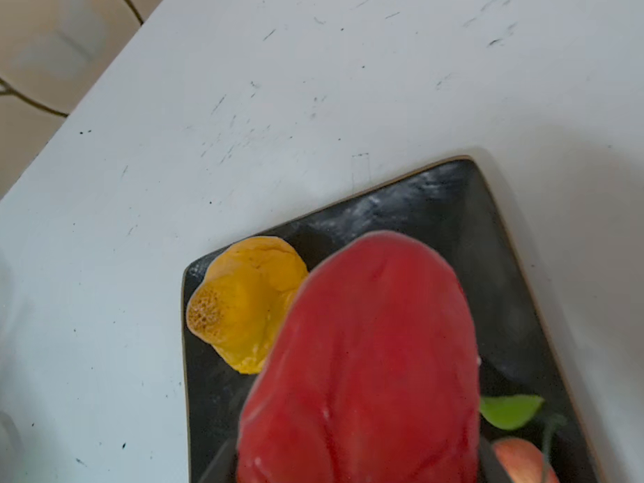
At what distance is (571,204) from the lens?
0.808ft

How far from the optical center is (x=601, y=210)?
23.9 cm

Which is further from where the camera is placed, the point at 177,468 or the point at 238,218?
the point at 238,218

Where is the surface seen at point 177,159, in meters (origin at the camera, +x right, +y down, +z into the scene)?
(-0.113, -0.063, 0.378)

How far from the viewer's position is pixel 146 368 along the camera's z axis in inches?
13.09

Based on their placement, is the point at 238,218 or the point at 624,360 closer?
the point at 624,360

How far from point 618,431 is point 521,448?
0.186 feet

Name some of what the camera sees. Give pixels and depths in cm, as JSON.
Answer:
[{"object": "strawberry", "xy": [359, 370], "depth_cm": 8.4}]

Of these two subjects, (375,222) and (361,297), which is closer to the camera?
(361,297)

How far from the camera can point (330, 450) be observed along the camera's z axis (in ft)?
0.259

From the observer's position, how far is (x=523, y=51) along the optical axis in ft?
0.925

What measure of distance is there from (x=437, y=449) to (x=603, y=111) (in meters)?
0.246

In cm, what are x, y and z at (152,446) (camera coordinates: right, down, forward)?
(-10.4, 11.8, 31.3)

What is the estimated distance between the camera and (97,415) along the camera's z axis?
338 mm

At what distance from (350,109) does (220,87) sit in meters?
0.124

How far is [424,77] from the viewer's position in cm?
30.7

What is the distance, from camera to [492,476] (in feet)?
0.272
